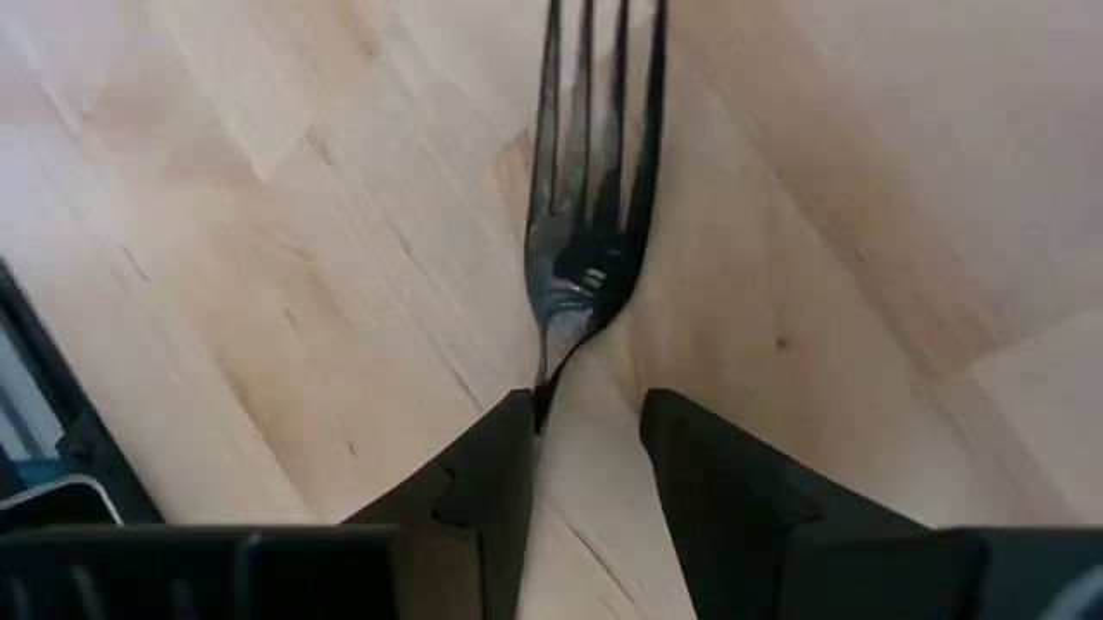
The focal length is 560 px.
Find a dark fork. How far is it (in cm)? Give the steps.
Location: (583, 235)
Opposite edges: (529, 209), (649, 221)
Size in the image = √((649 - 529)² + (221 - 209)²) = 121 px
Actual size ≈ 2.1 cm
Distance = focal length × actual size / size in the image = 560 × 2.1 / 121 = 9.7 cm
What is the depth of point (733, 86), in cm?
8.6
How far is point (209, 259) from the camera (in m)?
0.126
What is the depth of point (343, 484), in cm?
11.9
